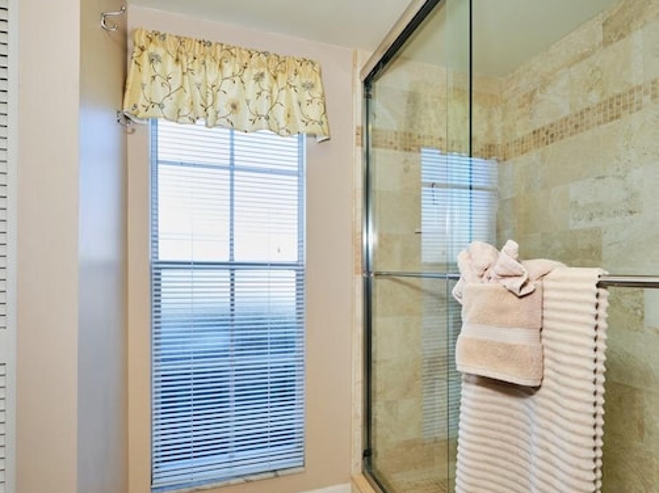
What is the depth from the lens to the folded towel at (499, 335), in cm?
91.3
